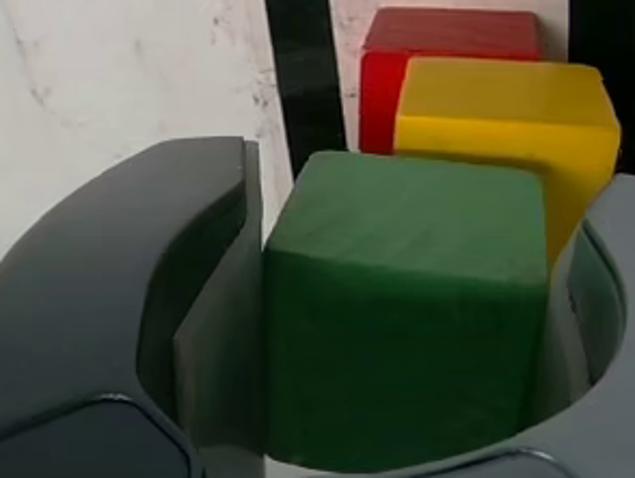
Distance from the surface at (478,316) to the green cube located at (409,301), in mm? 9 millimetres
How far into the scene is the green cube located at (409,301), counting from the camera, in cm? 11.1 centimetres
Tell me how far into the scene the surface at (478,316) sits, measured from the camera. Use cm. 11.1 centimetres
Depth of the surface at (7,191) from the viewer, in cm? 27.2 centimetres
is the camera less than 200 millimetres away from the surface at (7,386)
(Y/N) Y
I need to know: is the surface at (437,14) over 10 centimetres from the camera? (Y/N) Y
